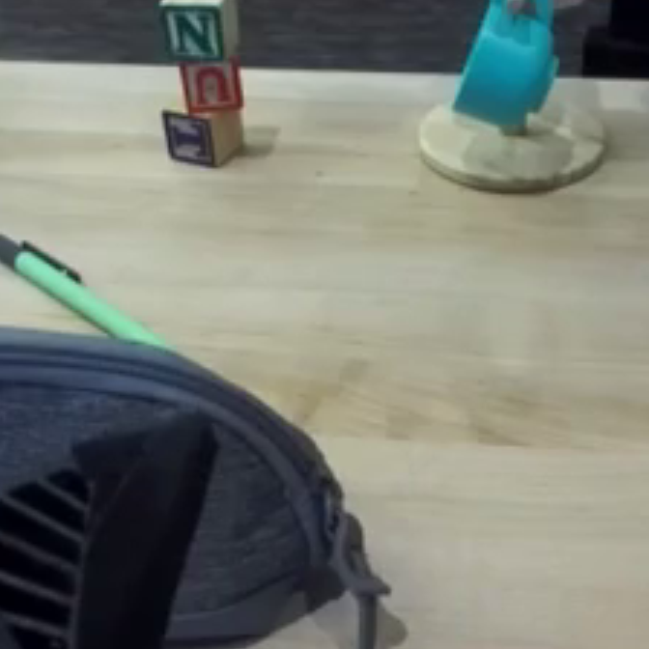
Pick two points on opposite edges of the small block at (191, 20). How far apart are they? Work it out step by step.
Real span ≈ 3.6 cm
Edge pixels: (160, 20), (236, 20)
Span in pixels = 236 − 160 = 76 px
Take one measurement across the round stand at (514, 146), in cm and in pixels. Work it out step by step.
Real span ≈ 9.7 cm
Edge pixels: (422, 152), (604, 142)
Span in pixels = √((604 − 422)² + (152 − 142)²) = 182 px
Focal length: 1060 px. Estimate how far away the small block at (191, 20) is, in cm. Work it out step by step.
Distance from the camera = focal length × real span / span in pixels = 1060 × 3.6 / 76 = 50.2 cm
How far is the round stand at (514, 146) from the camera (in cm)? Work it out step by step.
Distance from the camera = focal length × real span / span in pixels = 1060 × 9.7 / 182 = 56.5 cm
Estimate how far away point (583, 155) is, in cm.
55.0
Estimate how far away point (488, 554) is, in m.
0.362
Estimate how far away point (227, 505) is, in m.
0.311
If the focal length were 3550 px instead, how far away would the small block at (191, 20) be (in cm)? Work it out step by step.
Distance from the camera = focal length × real span / span in pixels = 3550 × 3.6 / 76 = 168.2 cm
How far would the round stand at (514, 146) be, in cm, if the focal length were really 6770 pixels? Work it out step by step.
Distance from the camera = focal length × real span / span in pixels = 6770 × 9.7 / 182 = 360.8 cm
